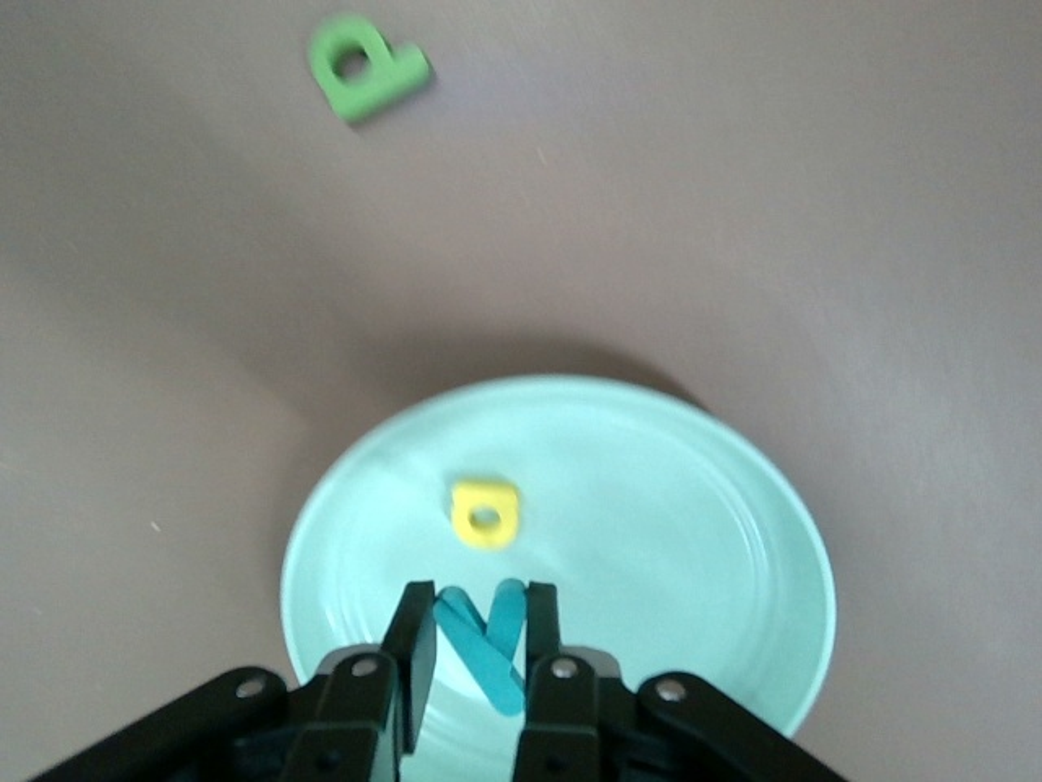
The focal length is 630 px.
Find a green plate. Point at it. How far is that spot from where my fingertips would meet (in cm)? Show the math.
Where the fingertips would meet: at (483, 623), depth ≈ 16.4 cm
Green plate: at (678, 546), depth ≈ 23.5 cm
Forward = object depth - fingertip depth = 23.5 - 16.4 = 7.1 cm
Right of the fingertips ≈ 6.8 cm
Down from the fingertips ≈ -0.3 cm
Straight-line distance = √(forward² + right² + down²) = √(7.1² + 6.8² + (-0.3)²) = 9.8 cm
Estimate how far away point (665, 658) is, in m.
0.26
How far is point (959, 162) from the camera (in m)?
0.19
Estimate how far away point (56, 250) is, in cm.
21.5
